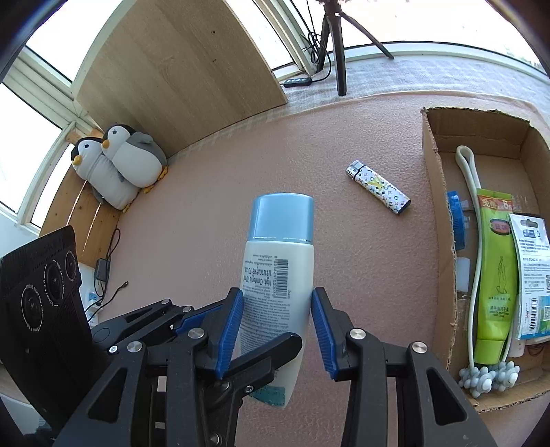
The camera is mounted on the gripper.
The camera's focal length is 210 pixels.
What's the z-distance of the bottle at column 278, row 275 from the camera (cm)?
11.5 cm.
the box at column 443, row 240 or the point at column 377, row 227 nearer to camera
The box at column 443, row 240.
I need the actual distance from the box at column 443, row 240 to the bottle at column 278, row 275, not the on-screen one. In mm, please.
137 mm.
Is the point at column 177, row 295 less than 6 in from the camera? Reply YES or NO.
NO.
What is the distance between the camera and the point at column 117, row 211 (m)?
0.598 m.
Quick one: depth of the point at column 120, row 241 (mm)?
520 mm.
